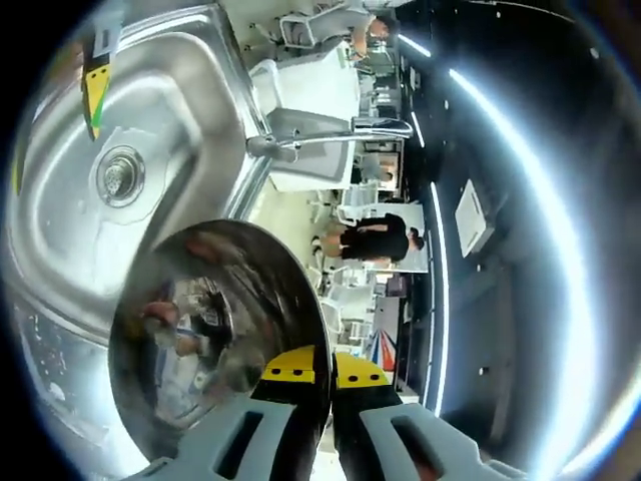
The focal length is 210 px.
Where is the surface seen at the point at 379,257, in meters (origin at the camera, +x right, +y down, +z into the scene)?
(0.665, 0.134, 2.864)

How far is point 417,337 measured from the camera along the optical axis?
4364 millimetres

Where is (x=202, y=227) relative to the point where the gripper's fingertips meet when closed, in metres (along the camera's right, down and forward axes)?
(-0.114, -0.071, 0.020)

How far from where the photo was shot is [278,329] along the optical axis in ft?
0.48

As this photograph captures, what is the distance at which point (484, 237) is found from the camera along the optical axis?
2.39 m

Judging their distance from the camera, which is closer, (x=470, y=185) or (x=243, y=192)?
(x=243, y=192)

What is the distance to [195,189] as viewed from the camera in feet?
1.17

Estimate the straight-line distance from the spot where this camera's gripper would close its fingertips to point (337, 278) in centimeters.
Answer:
282.4

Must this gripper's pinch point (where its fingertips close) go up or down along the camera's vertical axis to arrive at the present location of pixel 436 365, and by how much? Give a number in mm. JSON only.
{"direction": "down", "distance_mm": 2367}

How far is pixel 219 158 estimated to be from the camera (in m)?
0.37

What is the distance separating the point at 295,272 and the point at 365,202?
9.271 feet

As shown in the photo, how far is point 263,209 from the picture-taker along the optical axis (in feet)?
6.16

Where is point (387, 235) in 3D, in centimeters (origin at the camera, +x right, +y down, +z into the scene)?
(75.6, -15.1, 277.4)

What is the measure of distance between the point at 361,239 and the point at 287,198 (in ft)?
3.88

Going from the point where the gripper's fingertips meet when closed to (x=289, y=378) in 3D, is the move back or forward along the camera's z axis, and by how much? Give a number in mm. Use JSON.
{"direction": "back", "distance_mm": 52}

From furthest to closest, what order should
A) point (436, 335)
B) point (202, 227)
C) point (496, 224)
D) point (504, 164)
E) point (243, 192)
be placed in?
point (436, 335) > point (496, 224) > point (504, 164) > point (243, 192) > point (202, 227)

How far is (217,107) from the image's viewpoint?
313 mm

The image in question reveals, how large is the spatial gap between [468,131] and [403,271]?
2909 millimetres

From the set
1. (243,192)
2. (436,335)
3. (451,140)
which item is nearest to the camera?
(243,192)

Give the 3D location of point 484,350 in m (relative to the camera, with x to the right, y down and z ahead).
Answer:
(2.099, 1.408, 2.077)

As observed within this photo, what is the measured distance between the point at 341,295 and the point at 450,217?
263.5cm

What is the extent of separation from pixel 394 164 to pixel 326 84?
4438 mm

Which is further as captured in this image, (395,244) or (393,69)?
(393,69)

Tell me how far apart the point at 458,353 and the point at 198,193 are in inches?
152.70

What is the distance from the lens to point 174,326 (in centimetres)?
15.0

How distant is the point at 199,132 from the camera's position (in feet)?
1.11
